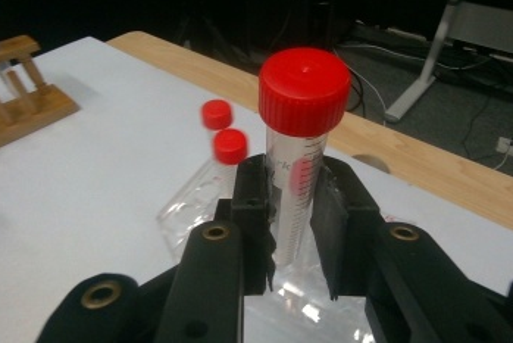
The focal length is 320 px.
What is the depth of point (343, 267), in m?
0.076
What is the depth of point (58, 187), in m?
0.332
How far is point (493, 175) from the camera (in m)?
0.351
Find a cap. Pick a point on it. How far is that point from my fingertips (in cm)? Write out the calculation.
Where the fingertips would meet: pixel (285, 184), depth ~ 11.2 cm
Cap: pixel (305, 74), depth ~ 6.2 cm
Forward = object depth - fingertip depth = 6.2 - 11.2 = -5.0 cm
Right of the fingertips ~ 0.0 cm
Down from the fingertips ~ -2.4 cm
Distance = sqrt(forward**2 + right**2 + down**2) = sqrt((-5.0)**2 + 0.0**2 + (-2.4)**2) = 5.5 cm
